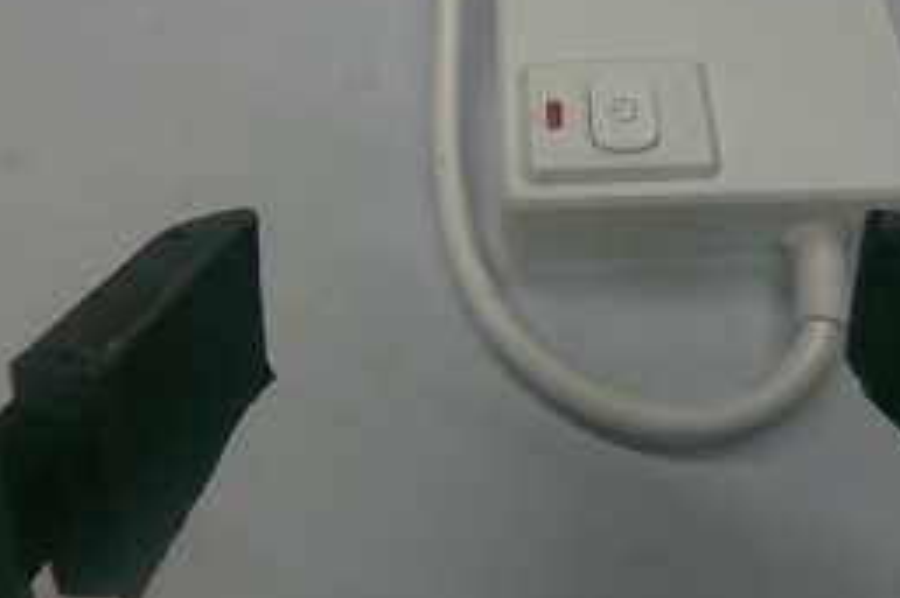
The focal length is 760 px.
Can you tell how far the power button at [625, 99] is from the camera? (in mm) approximately 151 millimeters
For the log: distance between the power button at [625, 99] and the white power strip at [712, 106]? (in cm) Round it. approximately 2 centimeters
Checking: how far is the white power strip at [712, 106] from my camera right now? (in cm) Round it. approximately 15 centimeters
